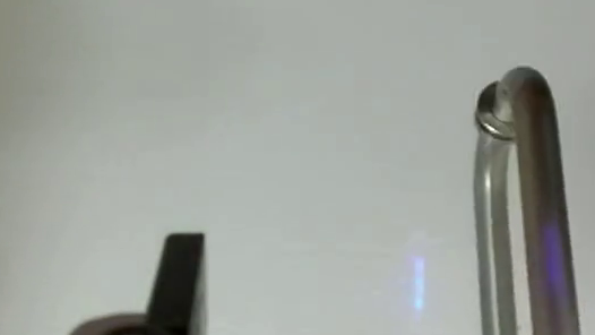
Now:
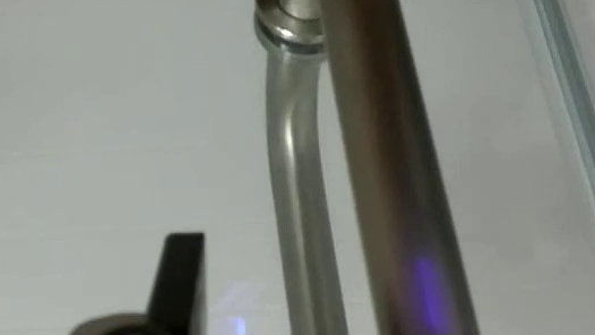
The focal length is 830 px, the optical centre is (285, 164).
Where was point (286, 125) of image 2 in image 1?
[487, 173]
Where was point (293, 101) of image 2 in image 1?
[492, 162]
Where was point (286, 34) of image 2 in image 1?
[491, 129]
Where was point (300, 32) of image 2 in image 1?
[500, 128]
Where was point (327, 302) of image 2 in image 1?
[499, 282]
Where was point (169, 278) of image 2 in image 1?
on the gripper
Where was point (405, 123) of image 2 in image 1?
[555, 219]
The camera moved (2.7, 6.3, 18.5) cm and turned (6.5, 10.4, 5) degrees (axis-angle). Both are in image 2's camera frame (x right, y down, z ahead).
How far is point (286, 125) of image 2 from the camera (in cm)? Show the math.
In image 1: (487, 173)
Lens distortion: small
With the camera's turn undone = (487, 173) rotated by (-6.5, -10.4, -5) degrees = (337, 255)
Disparity in y = 255 - 125 = 130 px
Pixels from centre = 255 - 164 = 91 px
Depth = (focal length * move down - pixels from centre * move ahead) / disparity = (830 * 6.3 - 91 * 18.5) / 130 = (5229 - 1683.5) / 130 = 3545.5 / 130 = 27.3 cm
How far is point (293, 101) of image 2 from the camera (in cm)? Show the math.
In image 1: (492, 162)
Lens distortion: small
With the camera's turn undone = (492, 162) rotated by (-6.5, -10.4, -5) degrees = (341, 244)
Disparity in y = 244 - 101 = 143 px
Pixels from centre = 244 - 164 = 80 px
Depth = (focal length * move down - pixels from centre * move ahead) / disparity = (830 * 6.3 - 80 * 18.5) / 143 = (5229 - 1480) / 143 = 3749 / 143 = 26.2 cm
